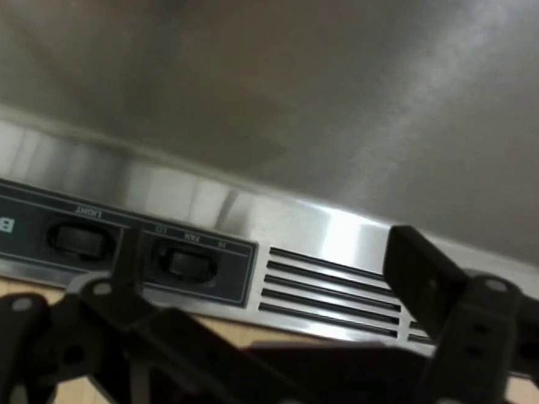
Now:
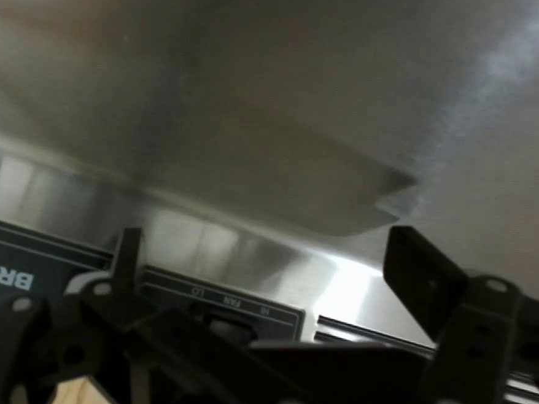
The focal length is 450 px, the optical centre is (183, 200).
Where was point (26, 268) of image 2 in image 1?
[7, 214]
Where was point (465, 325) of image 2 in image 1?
on the gripper
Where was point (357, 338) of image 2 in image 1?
[306, 266]
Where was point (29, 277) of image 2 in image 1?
[11, 221]
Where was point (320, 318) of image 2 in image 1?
[272, 250]
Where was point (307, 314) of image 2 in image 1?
[260, 246]
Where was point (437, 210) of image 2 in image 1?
[360, 144]
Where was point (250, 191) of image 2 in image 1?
[201, 137]
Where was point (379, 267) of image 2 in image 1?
[325, 204]
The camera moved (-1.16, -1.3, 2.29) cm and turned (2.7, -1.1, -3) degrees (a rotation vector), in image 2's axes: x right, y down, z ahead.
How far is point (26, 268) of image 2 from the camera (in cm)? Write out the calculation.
In image 1: (7, 214)
Lens distortion: small
Without the rotation = (7, 214) rotated by (-2.7, 1.1, 3) degrees = (15, 226)
Disparity in y = 226 - 268 = -42 px
Pixels from centre = 226 - 200 = 26 px
Depth = (focal length * move down - pixels from centre * move ahead) / disparity = (450 * (-1.3) - 26 * 2.29) / (-42) = (-585 - 59.54) / (-42) = -644.54 / (-42) = 15.3 cm
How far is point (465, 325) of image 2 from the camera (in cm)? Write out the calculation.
In image 1: it moves with the camera, so can't triangulate
Depth: about 9.4 cm
